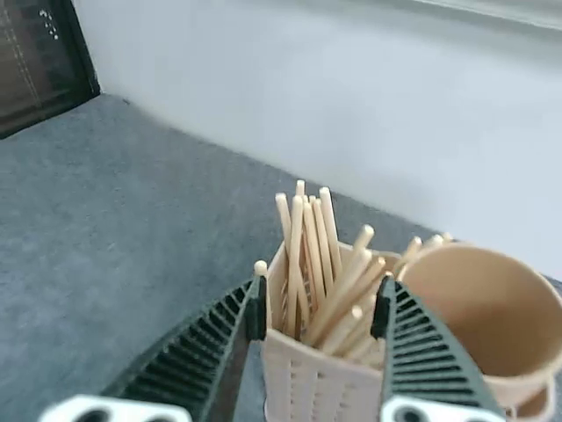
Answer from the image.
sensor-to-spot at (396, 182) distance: 45.3 cm
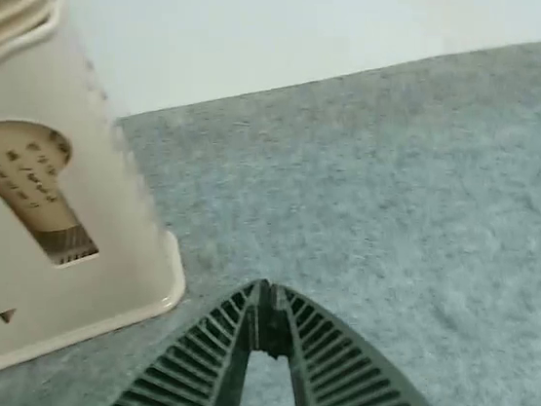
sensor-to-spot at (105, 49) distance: 41.2 cm
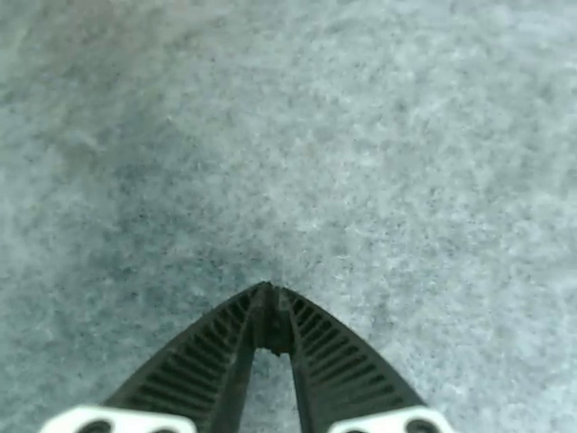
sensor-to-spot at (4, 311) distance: 14.0 cm
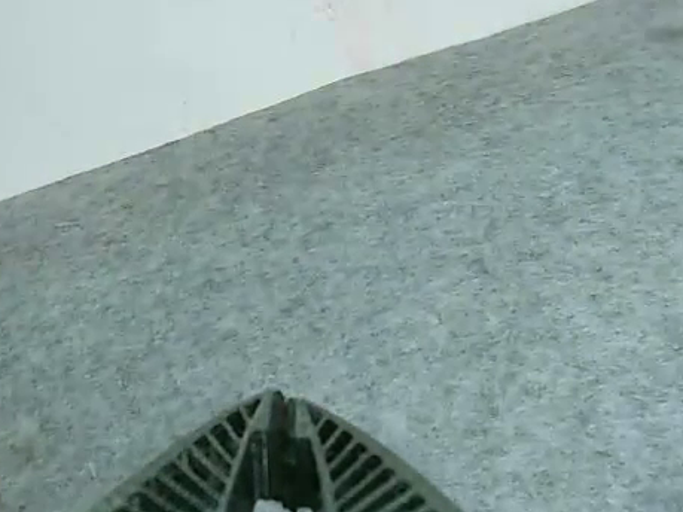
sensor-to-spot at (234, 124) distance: 46.3 cm
